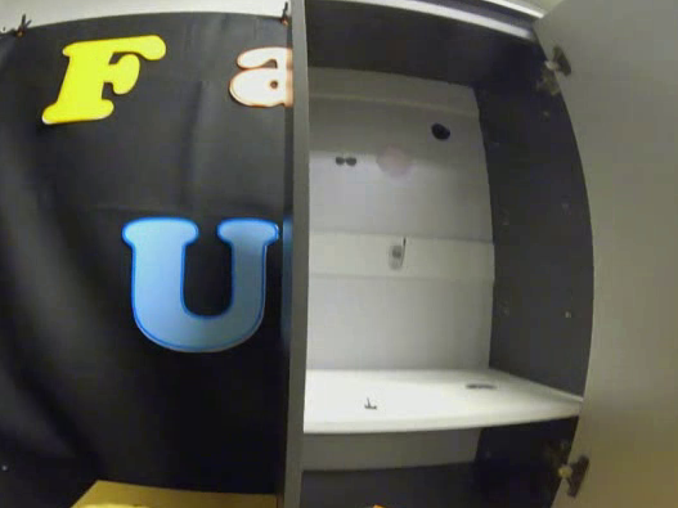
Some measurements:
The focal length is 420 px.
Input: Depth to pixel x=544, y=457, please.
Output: 0.456 metres
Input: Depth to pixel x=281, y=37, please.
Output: 0.959 metres
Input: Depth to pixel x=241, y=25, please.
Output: 0.940 metres
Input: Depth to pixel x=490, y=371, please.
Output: 0.651 metres
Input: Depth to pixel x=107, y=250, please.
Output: 0.742 metres
